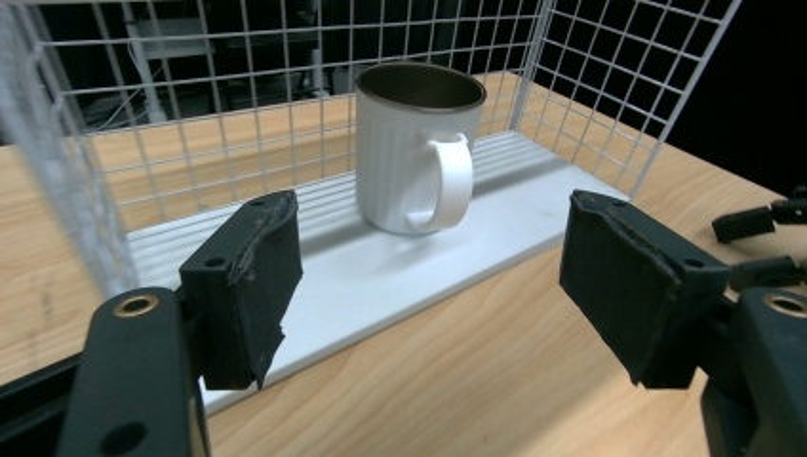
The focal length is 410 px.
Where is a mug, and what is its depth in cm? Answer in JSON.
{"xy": [415, 145], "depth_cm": 25.7}
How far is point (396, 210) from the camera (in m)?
0.289
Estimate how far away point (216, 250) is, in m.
0.079
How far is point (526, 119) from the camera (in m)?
0.535
